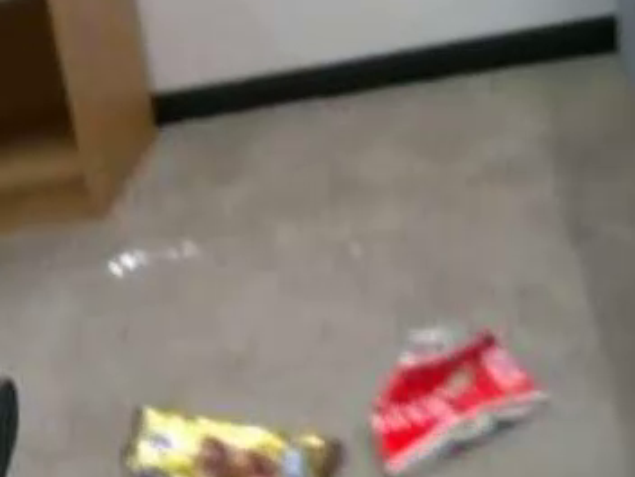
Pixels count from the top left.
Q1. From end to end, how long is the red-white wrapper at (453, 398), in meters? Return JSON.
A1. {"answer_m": 0.151}

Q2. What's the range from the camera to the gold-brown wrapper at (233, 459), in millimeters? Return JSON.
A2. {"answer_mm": 816}

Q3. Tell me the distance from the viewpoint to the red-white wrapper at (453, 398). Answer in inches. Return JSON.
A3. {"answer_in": 31.8}

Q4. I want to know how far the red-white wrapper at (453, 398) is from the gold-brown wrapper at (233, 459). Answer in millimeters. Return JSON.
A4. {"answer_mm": 204}

